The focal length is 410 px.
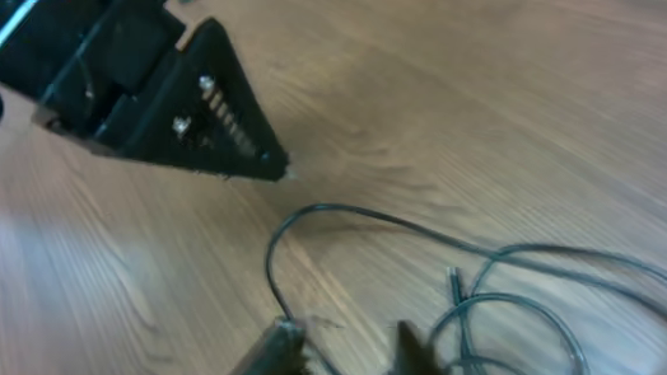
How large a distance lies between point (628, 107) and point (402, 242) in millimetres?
214

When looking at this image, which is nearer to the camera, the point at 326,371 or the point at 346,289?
the point at 326,371

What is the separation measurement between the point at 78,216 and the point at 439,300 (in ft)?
1.528

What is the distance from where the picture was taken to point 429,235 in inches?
13.54

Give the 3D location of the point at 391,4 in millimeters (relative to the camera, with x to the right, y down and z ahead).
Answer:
(68, -213, 477)

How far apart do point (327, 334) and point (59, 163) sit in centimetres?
49.4

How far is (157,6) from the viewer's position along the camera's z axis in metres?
0.157

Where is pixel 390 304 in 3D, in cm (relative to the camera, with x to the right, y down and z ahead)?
(4.7, 9.5, 33.4)

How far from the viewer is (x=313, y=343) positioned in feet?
1.133

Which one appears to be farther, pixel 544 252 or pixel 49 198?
pixel 49 198

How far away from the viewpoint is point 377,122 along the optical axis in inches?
16.26

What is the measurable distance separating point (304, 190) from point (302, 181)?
1.1cm

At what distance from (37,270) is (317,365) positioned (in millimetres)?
405

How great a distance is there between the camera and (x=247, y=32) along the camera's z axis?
560mm

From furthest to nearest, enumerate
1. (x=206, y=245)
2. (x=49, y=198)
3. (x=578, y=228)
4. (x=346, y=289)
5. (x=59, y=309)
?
(x=49, y=198), (x=59, y=309), (x=206, y=245), (x=346, y=289), (x=578, y=228)

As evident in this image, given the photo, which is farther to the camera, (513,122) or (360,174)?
(360,174)

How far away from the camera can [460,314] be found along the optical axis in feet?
1.012

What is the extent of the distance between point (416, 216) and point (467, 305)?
0.278 feet

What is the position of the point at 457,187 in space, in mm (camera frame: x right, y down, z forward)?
(107, 0, 351)

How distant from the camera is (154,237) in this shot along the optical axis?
1.539 ft

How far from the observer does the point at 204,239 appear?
439 millimetres

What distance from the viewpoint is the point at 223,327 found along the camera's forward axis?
0.387m

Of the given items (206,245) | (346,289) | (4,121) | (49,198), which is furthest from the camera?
(4,121)
